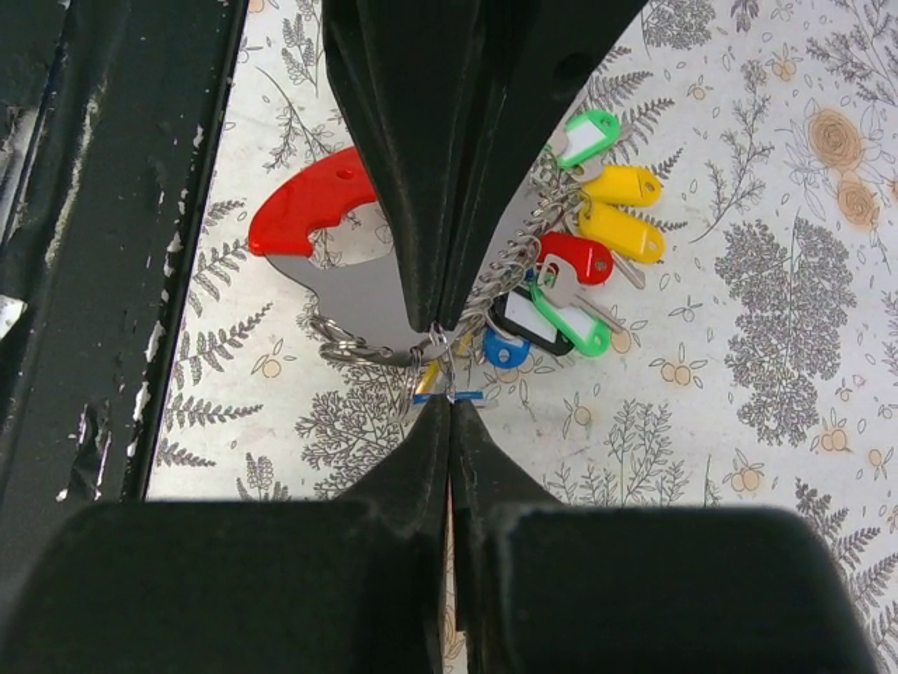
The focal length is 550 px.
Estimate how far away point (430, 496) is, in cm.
8.1
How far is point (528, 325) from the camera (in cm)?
24.8
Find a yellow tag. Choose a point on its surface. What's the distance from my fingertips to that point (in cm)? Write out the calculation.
Where the fingertips would meet: pixel (451, 412), depth ≈ 14.9 cm
Yellow tag: pixel (606, 225), depth ≈ 27.0 cm
Ahead = object depth - fingertip depth = 27.0 - 14.9 = 12.1 cm
Right of the fingertips ≈ 7.6 cm
Down from the fingertips ≈ -7.6 cm
Straight-line distance = √(ahead² + right² + down²) = √(12.1² + 7.6² + (-7.6)²) = 16.2 cm
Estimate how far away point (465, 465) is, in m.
0.10
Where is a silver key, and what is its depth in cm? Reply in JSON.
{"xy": [556, 280], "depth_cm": 25.8}
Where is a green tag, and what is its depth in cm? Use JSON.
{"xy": [594, 129], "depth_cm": 28.0}
